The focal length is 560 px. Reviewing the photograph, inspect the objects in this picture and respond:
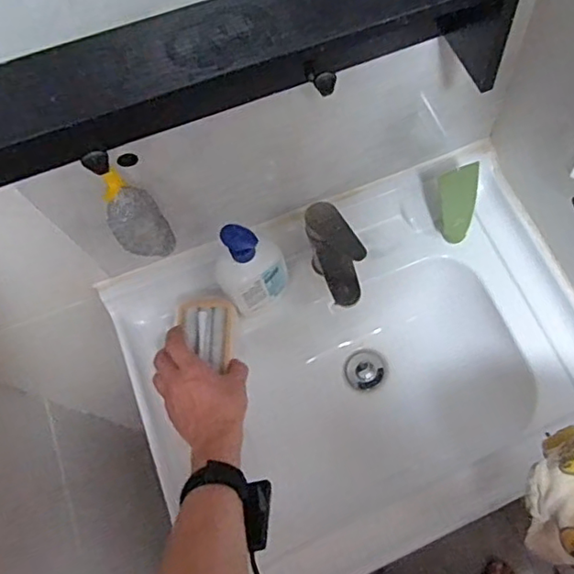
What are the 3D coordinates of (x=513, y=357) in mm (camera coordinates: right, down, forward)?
(333, 101, 774)

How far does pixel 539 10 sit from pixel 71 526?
1.024 meters

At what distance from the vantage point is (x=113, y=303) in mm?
827

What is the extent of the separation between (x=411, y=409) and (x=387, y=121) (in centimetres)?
43.9

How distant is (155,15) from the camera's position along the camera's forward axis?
471 mm

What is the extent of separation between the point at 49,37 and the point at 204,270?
40.7cm

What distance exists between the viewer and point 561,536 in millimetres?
472

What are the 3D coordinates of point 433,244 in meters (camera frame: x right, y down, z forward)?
(0.234, -0.067, 0.846)

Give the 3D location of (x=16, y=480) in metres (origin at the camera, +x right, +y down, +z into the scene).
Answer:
(-0.387, 0.286, 0.932)

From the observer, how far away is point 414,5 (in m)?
0.468

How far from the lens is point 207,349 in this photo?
2.482 feet

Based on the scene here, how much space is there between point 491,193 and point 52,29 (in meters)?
0.616

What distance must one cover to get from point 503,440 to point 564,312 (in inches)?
7.90

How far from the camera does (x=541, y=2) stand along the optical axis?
1.904ft

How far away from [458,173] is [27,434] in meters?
0.806

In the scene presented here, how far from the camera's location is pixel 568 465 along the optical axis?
1.531 ft

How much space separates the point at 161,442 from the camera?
763 millimetres

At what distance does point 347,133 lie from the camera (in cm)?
81.3
